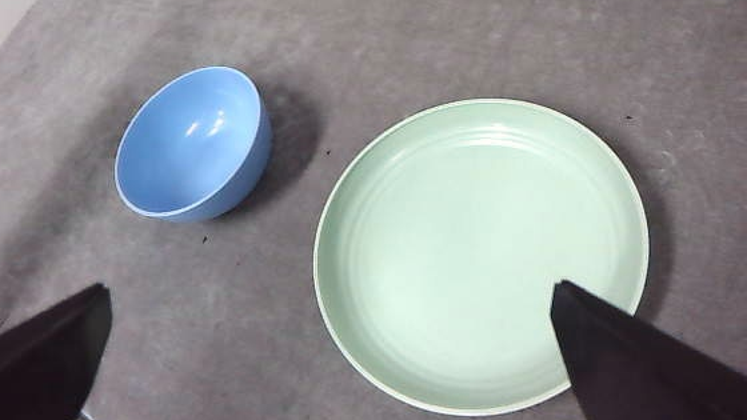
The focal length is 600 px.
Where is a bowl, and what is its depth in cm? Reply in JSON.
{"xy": [194, 163], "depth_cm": 51.3}
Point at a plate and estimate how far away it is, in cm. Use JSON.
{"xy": [480, 254], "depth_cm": 37.3}
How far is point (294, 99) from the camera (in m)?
0.513
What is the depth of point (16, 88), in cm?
71.1
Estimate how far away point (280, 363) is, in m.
0.400
